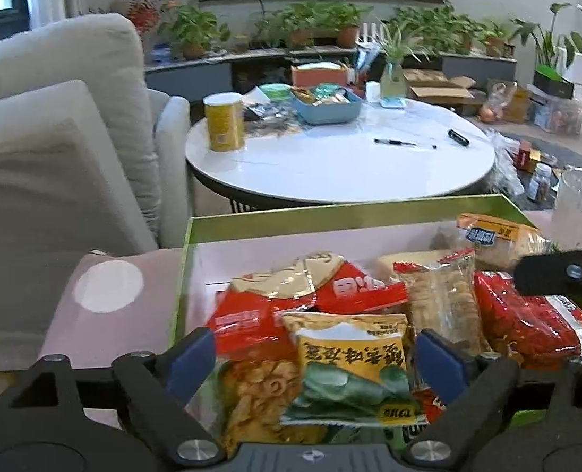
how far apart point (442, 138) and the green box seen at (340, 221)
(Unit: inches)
28.5 inches
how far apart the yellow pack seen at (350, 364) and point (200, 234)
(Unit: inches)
6.8 inches
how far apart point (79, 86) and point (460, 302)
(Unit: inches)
15.7 inches
